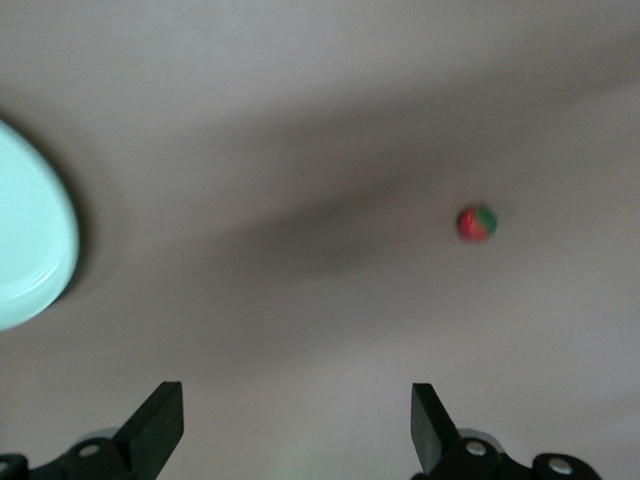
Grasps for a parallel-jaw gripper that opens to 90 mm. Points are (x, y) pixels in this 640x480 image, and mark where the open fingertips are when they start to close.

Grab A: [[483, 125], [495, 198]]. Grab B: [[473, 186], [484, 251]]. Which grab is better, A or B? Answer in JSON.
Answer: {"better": "B", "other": "misses"}

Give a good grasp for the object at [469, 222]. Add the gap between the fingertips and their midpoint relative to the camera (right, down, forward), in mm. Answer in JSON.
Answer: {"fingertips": [[473, 198], [479, 243]], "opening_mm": 48, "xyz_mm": [144, -22, 364]}

